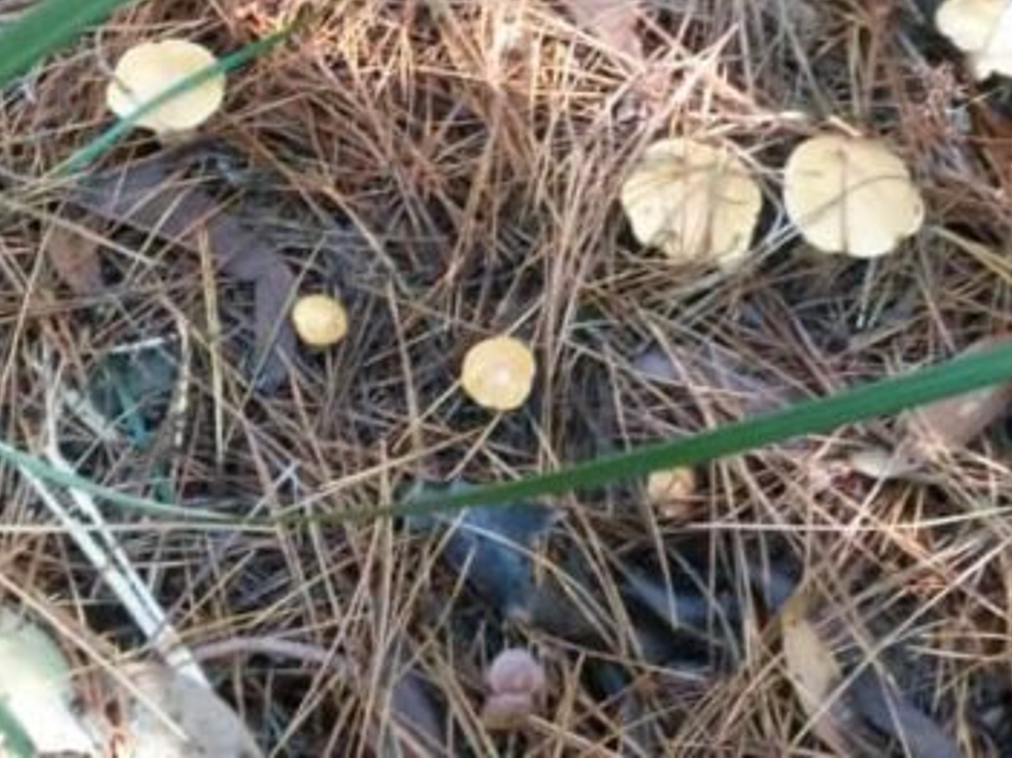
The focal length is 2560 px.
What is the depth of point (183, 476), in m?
0.758
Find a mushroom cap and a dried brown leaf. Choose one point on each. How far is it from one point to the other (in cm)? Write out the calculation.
Mushroom cap: pixel (851, 197), depth ≈ 78.5 cm
Dried brown leaf: pixel (229, 240), depth ≈ 79.1 cm
Gap across the image ≈ 19.2 cm
Depth gap = 79.1 − 78.5 = 0.6 cm
Distance = √(gap across the image² + depth gap²) = √(19.2² + 0.6²) = 19.2 cm
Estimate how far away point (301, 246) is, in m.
0.793
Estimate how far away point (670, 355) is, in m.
0.778
